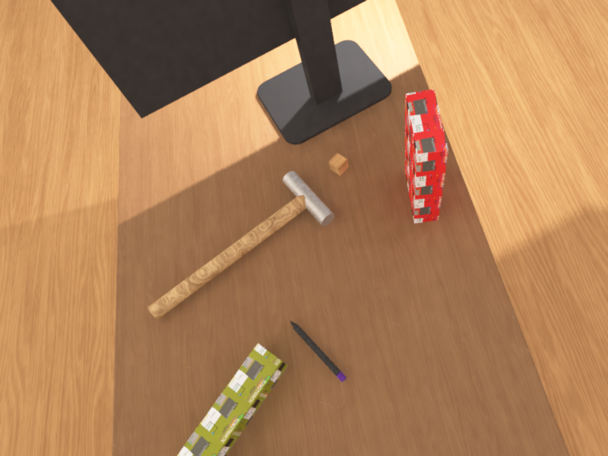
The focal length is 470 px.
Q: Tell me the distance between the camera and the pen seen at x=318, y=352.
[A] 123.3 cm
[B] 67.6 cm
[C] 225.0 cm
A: [B]
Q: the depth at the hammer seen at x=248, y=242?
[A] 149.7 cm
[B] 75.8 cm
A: [B]
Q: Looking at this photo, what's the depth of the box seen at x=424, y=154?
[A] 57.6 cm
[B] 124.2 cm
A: [A]
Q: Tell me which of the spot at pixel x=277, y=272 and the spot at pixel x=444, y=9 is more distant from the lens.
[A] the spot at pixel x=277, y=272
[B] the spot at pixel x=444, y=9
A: [B]
